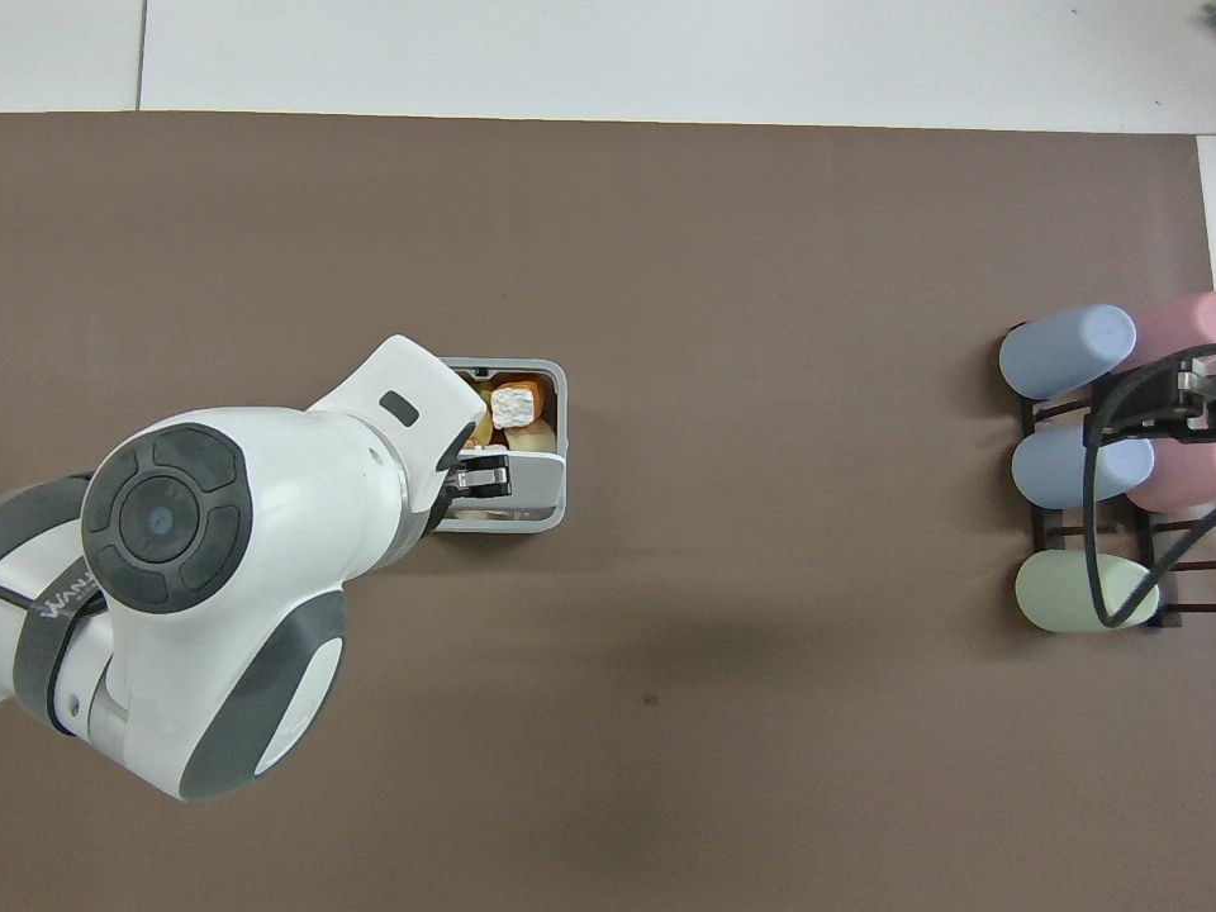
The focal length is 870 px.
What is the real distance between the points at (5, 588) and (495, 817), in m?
0.58
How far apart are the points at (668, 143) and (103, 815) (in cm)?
88.0
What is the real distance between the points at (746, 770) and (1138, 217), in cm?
71.8
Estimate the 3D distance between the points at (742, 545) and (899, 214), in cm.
39.5
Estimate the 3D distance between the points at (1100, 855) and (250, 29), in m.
1.20
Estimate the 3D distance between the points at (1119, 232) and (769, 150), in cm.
38.0
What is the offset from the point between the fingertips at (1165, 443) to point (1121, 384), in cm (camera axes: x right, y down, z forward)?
-7.1, -3.1, -6.2
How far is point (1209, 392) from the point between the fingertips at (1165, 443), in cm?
11.1
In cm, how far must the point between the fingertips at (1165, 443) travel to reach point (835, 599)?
37.2
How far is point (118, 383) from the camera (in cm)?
88.4
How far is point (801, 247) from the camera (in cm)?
91.6
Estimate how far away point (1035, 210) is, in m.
0.93
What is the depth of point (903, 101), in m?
0.94
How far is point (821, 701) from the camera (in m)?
0.85
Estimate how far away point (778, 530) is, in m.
0.88
